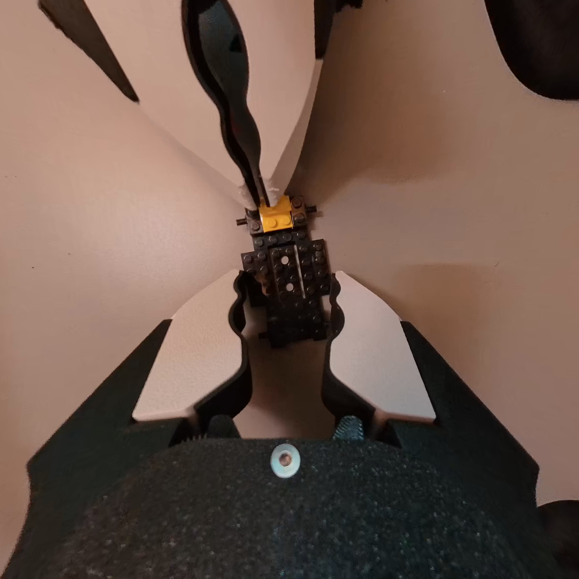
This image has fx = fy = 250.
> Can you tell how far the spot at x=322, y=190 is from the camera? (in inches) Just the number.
5.6
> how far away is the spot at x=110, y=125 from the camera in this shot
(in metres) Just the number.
0.139
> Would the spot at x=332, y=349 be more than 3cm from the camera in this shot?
Yep
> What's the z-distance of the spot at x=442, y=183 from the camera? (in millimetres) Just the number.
142
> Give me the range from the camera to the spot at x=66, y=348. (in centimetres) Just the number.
15.0
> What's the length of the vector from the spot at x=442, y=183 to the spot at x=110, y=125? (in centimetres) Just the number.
19.1
